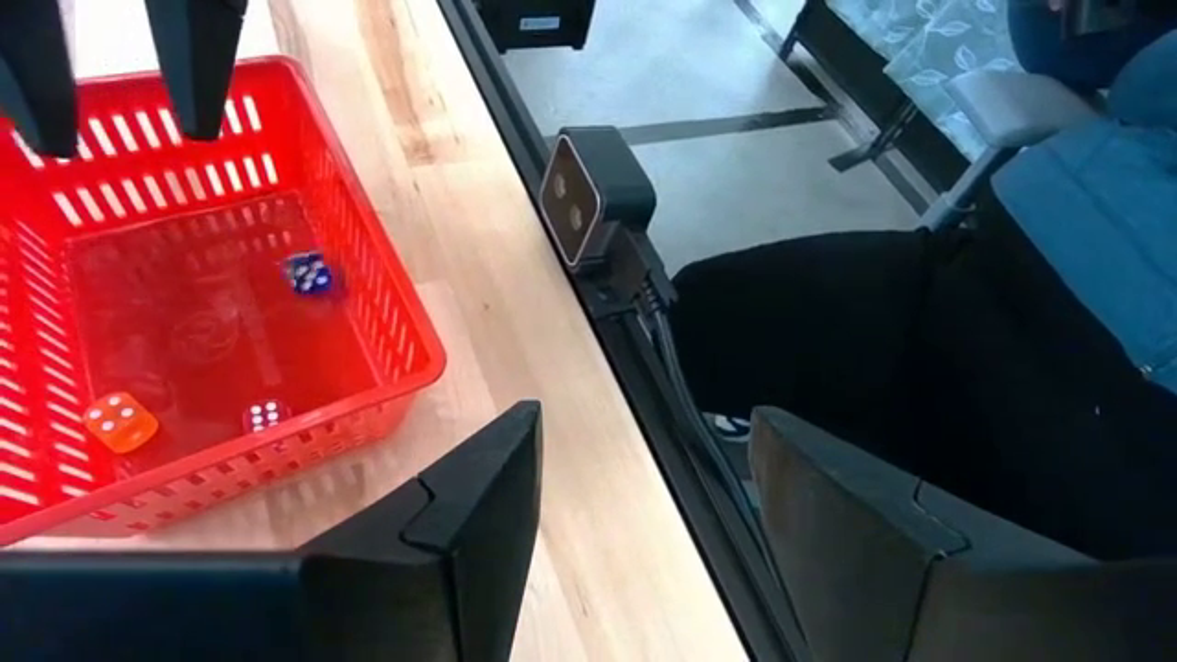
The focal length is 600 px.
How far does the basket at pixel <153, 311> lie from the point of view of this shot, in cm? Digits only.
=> 22.0
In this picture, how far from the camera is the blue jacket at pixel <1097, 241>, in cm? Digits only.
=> 42.6
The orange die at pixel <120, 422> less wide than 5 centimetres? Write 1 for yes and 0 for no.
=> 1
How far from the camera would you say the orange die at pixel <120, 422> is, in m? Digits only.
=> 0.185
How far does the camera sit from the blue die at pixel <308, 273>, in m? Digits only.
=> 0.238
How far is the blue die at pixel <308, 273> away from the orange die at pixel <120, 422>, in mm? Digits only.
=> 82
